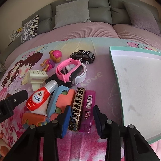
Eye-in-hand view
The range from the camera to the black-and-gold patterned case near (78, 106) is 120 mm.
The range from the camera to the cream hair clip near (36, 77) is 159 mm.
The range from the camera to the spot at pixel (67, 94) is 137 mm.
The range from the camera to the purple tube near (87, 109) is 121 mm.
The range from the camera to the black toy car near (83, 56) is 194 mm.
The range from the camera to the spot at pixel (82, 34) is 382 mm.
